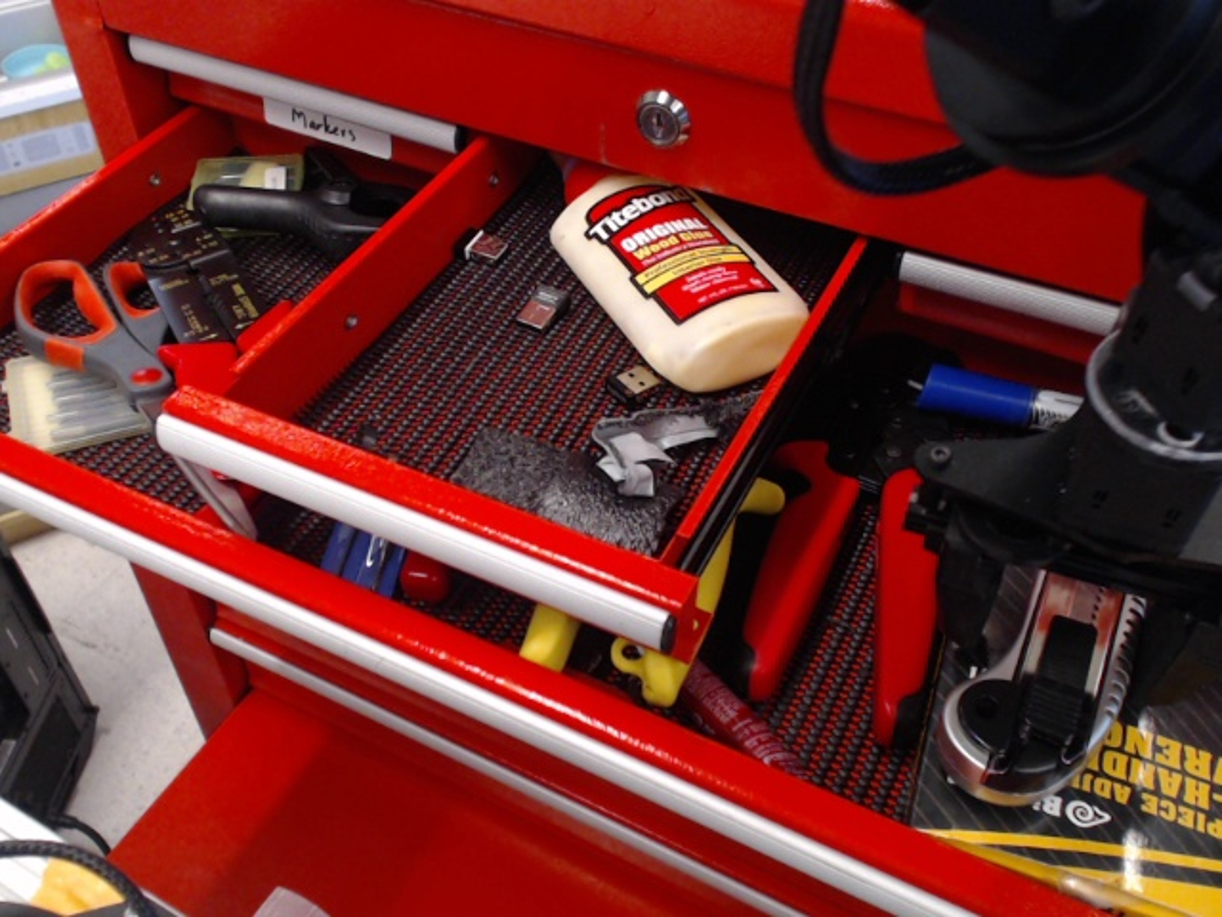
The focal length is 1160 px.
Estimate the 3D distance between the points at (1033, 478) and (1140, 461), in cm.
4.8
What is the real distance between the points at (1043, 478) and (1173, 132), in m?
0.16
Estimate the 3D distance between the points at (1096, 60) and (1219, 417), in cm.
11.8
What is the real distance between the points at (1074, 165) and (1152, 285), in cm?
9.7
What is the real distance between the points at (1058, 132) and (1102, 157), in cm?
0.6
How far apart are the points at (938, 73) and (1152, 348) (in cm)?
10.9
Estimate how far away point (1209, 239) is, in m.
0.18
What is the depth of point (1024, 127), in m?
0.15
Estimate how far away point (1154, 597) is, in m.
0.30
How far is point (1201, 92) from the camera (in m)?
0.14
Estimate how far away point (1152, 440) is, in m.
0.24
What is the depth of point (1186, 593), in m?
0.29
